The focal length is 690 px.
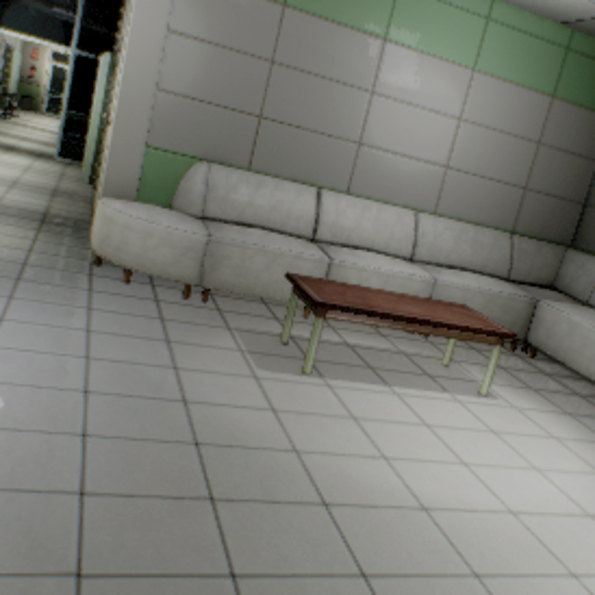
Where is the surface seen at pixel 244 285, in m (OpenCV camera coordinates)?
(-0.42, -0.09, 5.95)

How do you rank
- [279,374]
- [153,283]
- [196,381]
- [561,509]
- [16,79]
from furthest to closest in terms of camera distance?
1. [16,79]
2. [153,283]
3. [279,374]
4. [196,381]
5. [561,509]

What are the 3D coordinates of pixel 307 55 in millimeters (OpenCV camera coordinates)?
(123, -2218, 6447)

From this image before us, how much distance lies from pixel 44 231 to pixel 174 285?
181 cm

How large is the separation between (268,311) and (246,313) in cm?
30

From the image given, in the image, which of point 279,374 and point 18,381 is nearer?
point 18,381

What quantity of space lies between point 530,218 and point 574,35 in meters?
1.93

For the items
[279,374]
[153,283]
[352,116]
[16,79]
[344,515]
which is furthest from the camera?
[16,79]

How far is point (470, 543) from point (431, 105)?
495 cm

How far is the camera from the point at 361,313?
4626 millimetres

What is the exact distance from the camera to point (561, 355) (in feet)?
20.6

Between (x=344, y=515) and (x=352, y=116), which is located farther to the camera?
(x=352, y=116)

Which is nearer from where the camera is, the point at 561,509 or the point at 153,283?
the point at 561,509

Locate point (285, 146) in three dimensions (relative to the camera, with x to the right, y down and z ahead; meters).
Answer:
(-0.08, -1.42, 6.62)

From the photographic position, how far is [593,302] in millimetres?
6805

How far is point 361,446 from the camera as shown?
3747 millimetres

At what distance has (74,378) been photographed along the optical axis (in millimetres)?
3810

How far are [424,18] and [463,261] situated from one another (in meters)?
2.41

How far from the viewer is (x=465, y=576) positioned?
2.71 metres

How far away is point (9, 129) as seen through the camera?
17973mm

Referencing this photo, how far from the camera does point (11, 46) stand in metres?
24.2

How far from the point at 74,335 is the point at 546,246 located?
5186 millimetres

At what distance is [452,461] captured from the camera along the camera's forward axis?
3.81 m
